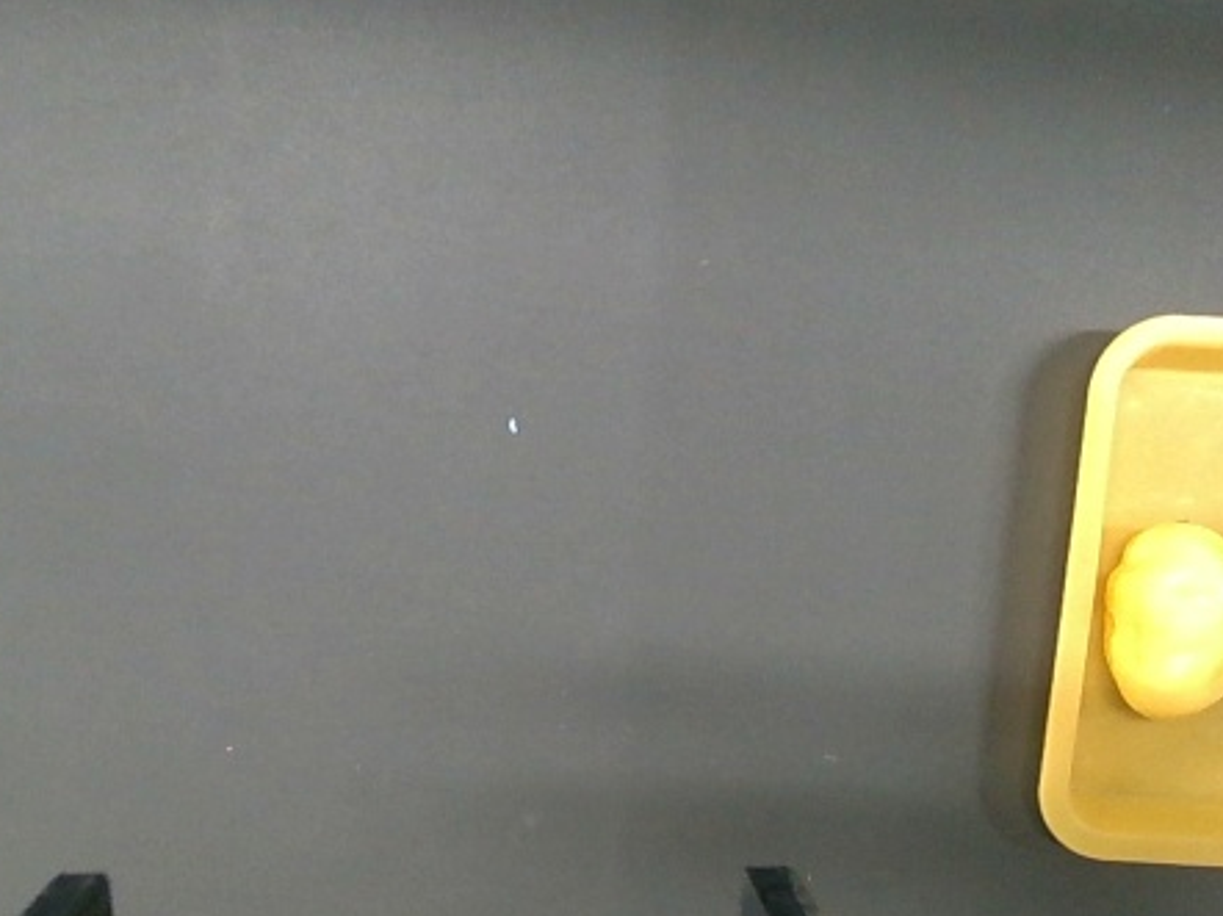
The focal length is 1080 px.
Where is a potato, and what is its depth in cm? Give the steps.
Location: (1182, 621)
Edge pixels: (1176, 717), (1188, 523)
Size in pixels = sqrt((1188 - 1176)**2 + (717 - 523)**2) = 194 px
Actual size ~ 8.9 cm
Distance = focal length * actual size / size in pixels = 1080 * 8.9 / 194 = 49.5 cm
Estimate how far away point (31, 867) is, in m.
0.567
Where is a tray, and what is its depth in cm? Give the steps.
Location: (1213, 817)
Edge pixels: (1206, 316), (1206, 864)
Size in pixels = 864 - 316 = 548 px
Actual size ~ 26.8 cm
Distance = focal length * actual size / size in pixels = 1080 * 26.8 / 548 = 52.8 cm
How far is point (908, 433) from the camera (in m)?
0.526
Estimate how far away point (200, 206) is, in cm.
51.8
